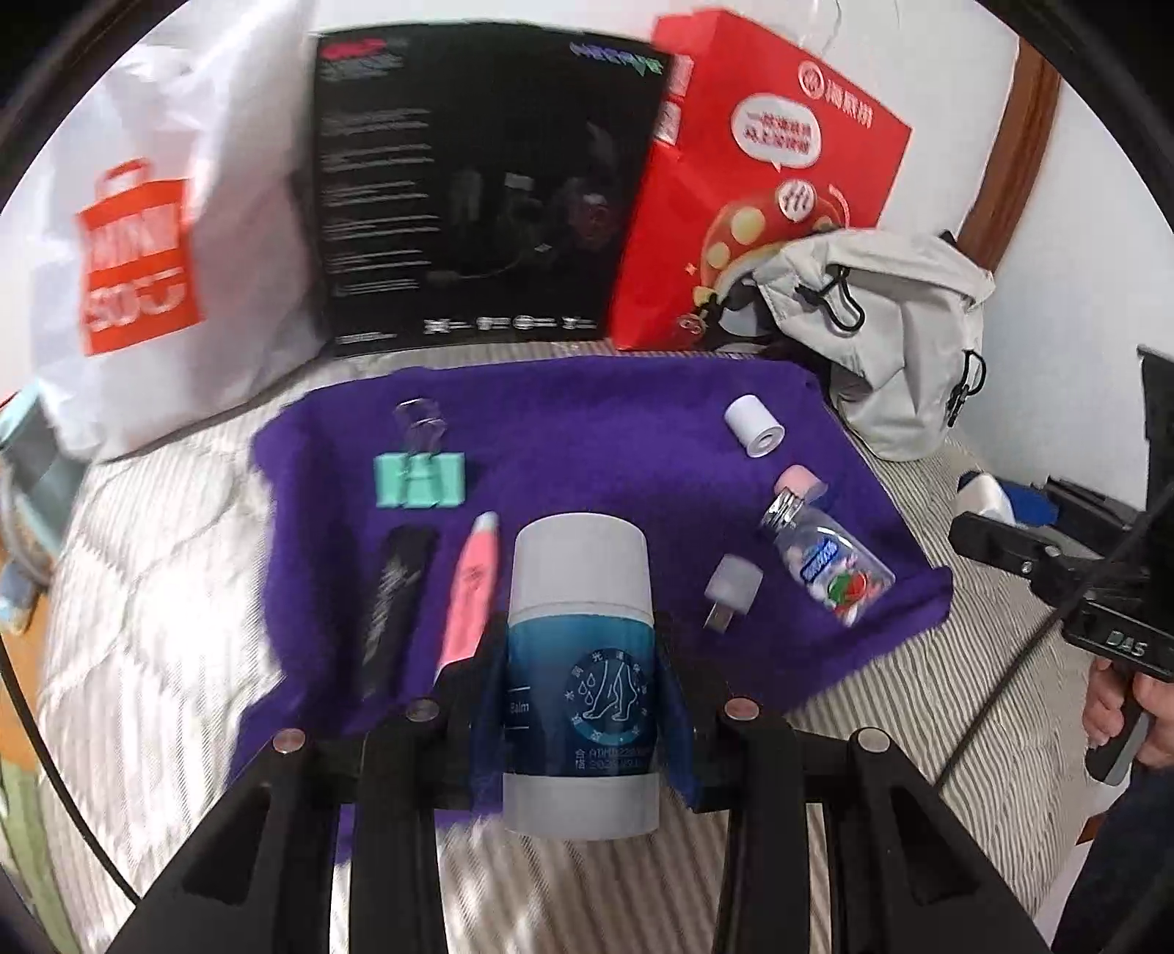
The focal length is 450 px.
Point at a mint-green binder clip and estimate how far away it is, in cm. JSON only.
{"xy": [420, 481], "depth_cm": 21.0}
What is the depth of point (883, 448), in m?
0.315
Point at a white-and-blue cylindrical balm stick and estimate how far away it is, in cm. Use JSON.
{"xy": [579, 661], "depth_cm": 9.0}
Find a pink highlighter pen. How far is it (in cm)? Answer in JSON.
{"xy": [469, 595], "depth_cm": 18.2}
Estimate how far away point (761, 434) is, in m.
0.264
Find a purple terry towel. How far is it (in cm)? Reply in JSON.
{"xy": [571, 412], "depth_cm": 26.5}
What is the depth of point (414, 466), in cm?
20.7
